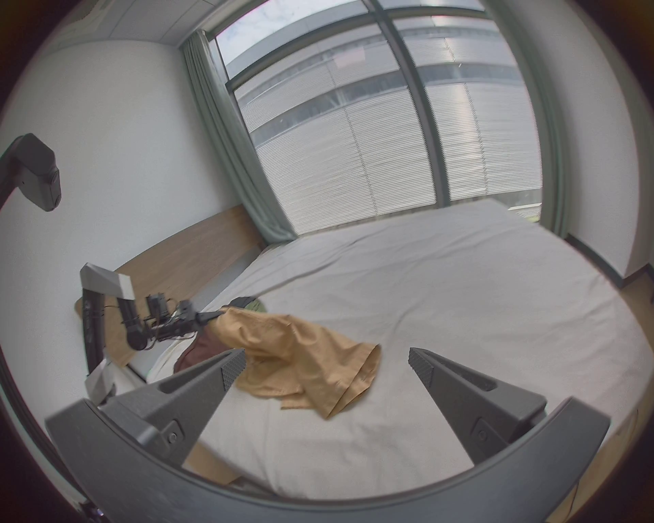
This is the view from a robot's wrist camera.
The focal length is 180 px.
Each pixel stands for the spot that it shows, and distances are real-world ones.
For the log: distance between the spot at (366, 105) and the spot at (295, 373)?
I get 159.5 centimeters.

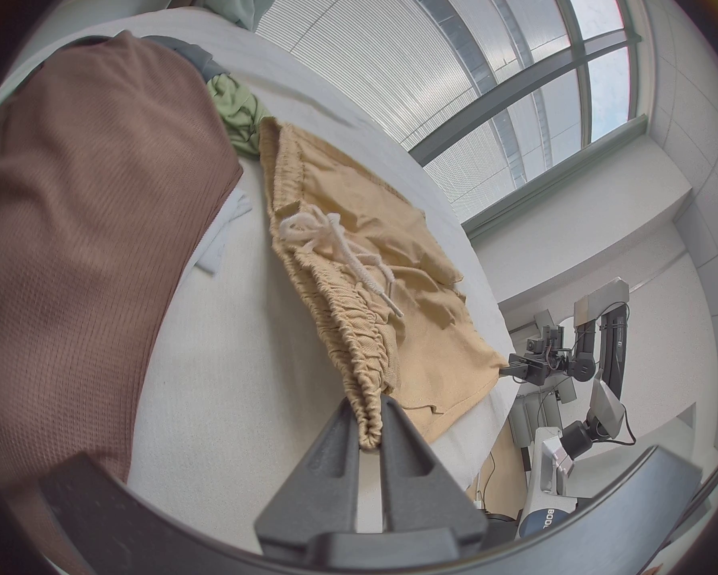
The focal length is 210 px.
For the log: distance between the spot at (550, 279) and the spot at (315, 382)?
I get 222.0 centimeters.

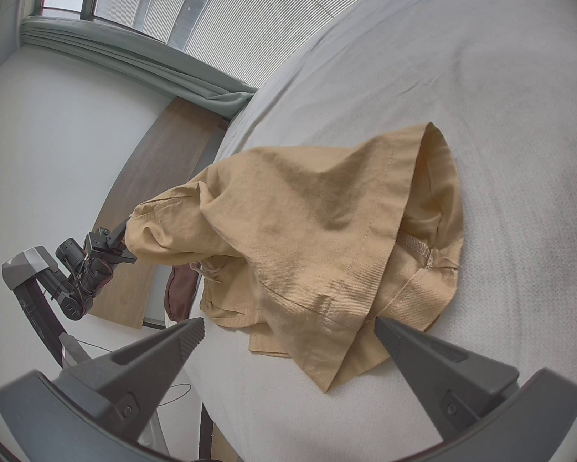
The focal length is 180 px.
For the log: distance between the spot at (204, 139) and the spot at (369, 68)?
I get 122.7 centimeters.

